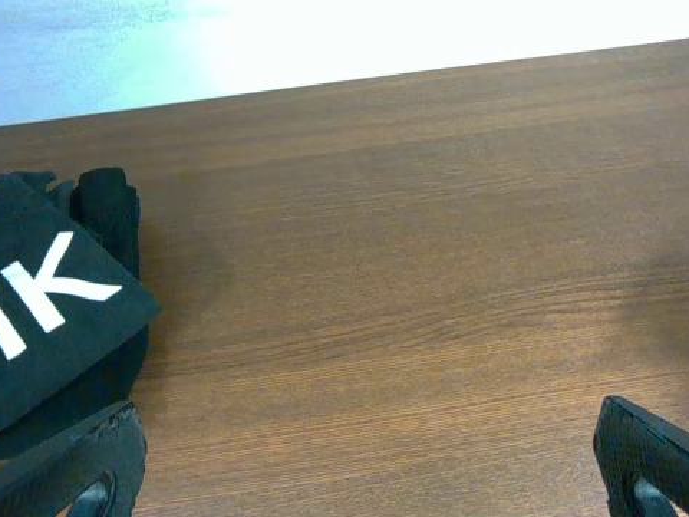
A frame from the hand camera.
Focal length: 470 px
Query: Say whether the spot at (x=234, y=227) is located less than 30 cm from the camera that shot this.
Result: nope
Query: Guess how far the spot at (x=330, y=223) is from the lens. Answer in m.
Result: 0.520 m
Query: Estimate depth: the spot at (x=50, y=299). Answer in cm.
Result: 37.3 cm
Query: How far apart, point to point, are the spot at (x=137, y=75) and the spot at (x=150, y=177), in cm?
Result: 15.7 cm
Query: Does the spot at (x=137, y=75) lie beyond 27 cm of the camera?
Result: yep
